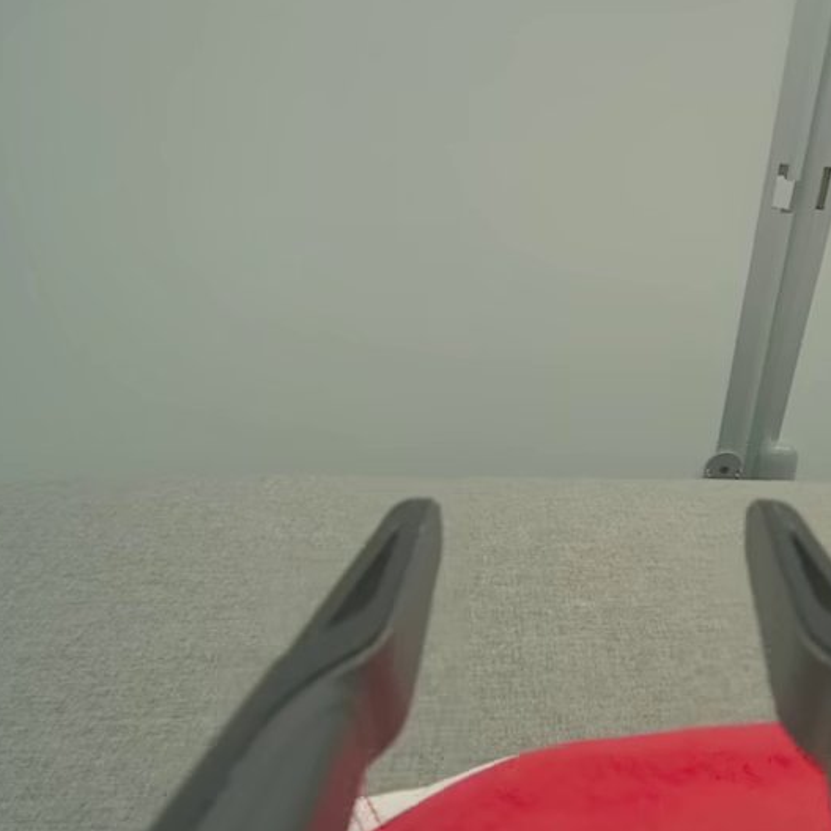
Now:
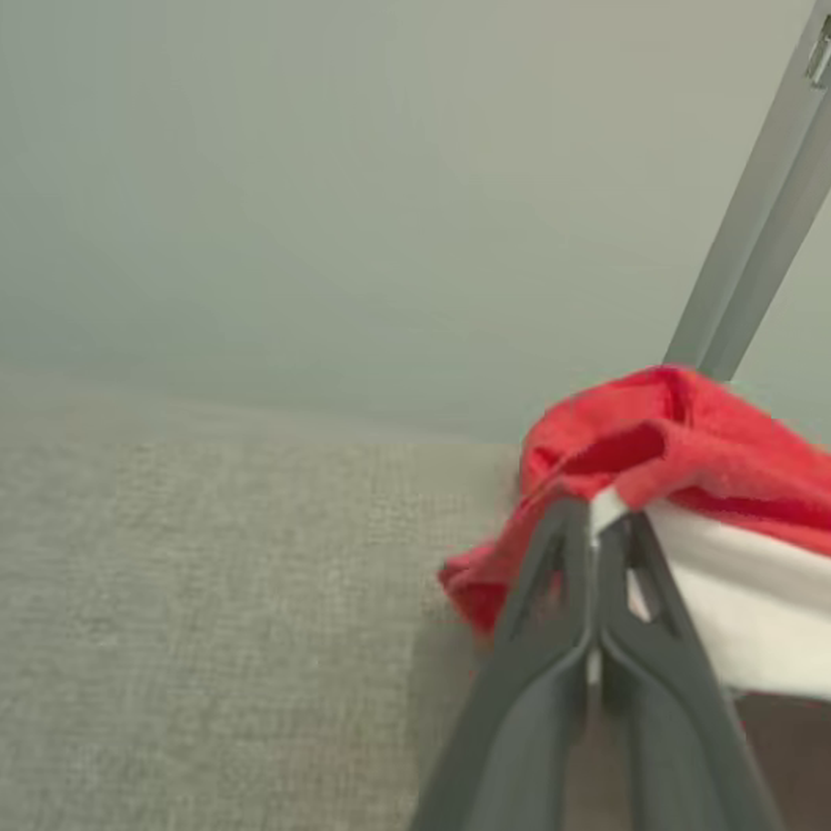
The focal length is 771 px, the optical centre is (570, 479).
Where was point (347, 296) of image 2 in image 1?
[481, 426]
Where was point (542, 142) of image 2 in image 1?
[600, 291]
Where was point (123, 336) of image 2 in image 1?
[329, 485]
